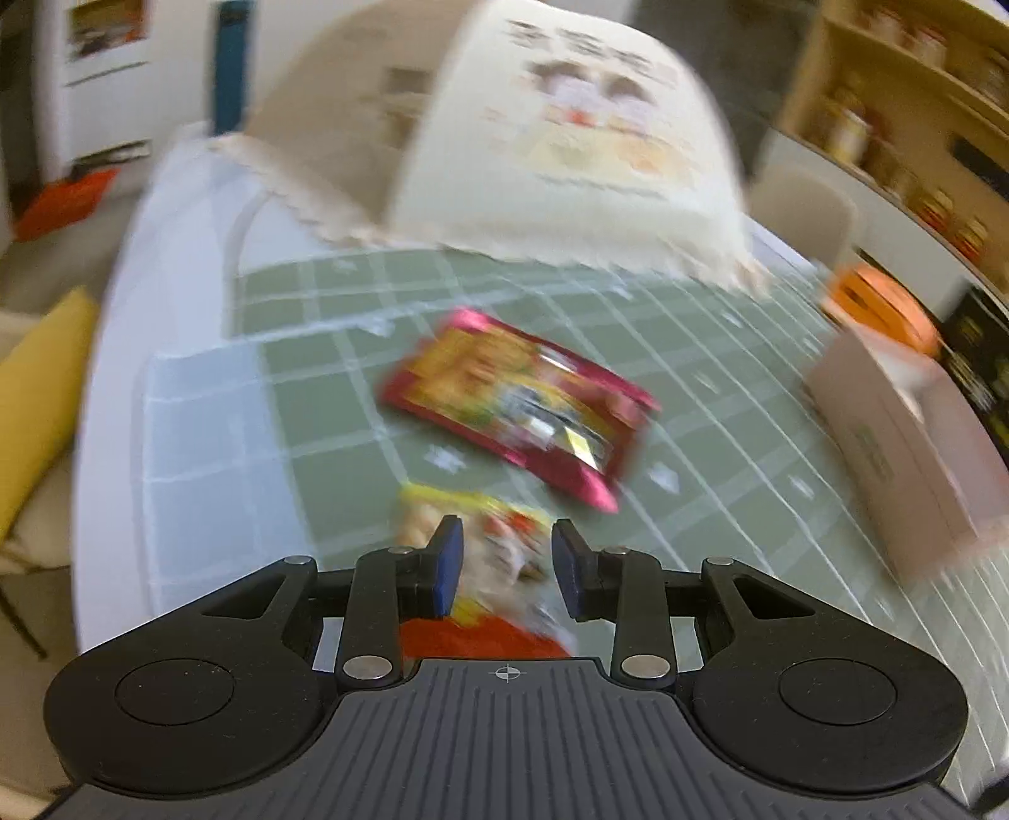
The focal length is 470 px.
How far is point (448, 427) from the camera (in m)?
0.222
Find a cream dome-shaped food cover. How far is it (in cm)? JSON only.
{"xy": [568, 133], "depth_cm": 34.5}
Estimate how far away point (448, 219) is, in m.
0.339
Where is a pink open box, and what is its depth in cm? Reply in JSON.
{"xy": [909, 436], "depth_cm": 23.0}
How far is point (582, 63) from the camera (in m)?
0.335
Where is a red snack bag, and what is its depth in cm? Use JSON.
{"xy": [518, 404], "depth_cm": 22.9}
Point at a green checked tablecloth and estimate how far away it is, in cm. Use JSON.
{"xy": [328, 404], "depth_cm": 22.3}
